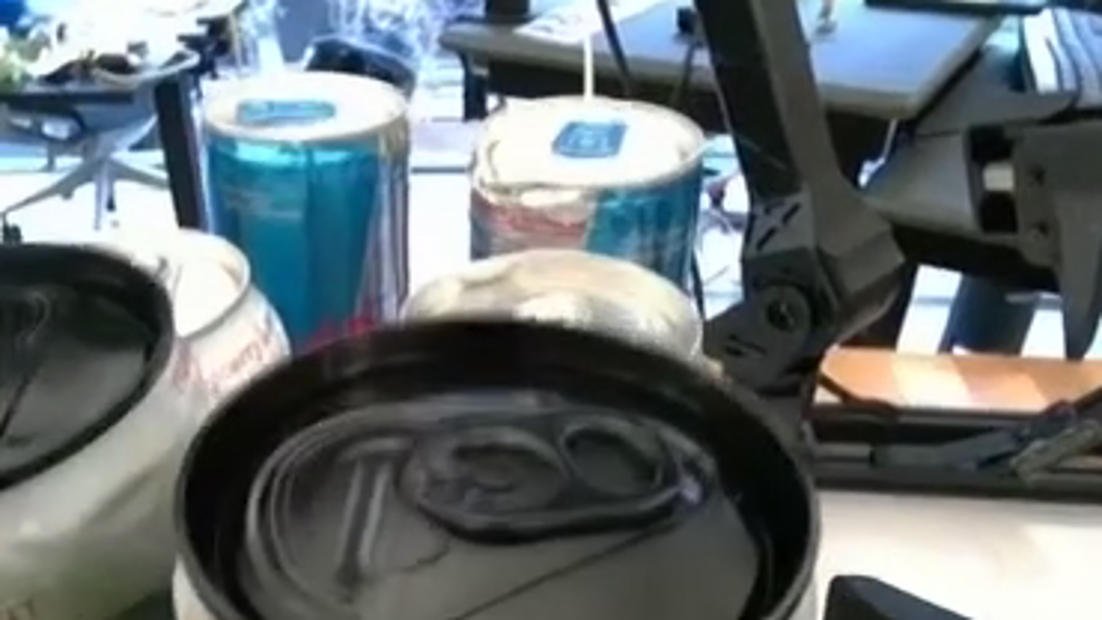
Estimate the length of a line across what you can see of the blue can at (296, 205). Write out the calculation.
Actual size ≈ 4.8 cm
Endpoints: (209, 205), (406, 205)
Size in pixels = 406 − 209 = 197 px
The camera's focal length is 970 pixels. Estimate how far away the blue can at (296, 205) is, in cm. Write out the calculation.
Depth = focal length × actual size / size in pixels = 970 × 4.8 / 197 = 23.6 cm
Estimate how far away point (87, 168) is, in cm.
297.3
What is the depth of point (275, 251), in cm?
23.4
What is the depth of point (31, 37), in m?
1.805
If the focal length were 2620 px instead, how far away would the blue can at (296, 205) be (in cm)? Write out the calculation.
Depth = focal length × actual size / size in pixels = 2620 × 4.8 / 197 = 63.8 cm
